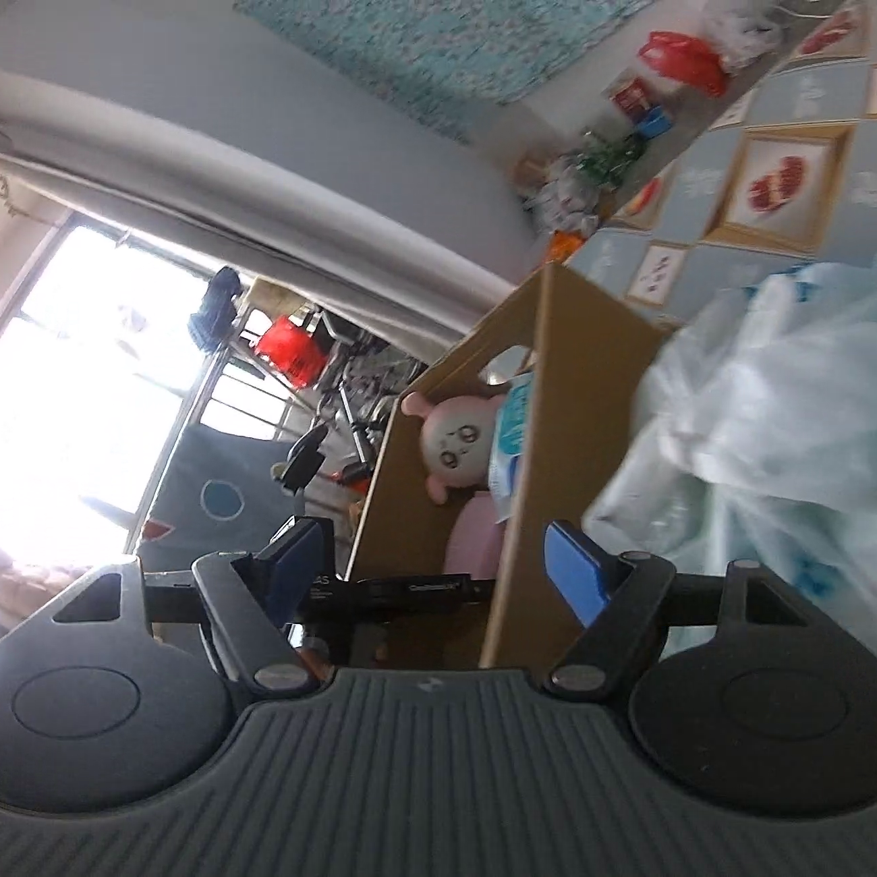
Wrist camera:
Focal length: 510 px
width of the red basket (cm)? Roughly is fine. 23 centimeters
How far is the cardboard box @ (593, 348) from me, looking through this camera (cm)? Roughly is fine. 35 centimeters
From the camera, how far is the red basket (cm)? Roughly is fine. 241 centimeters
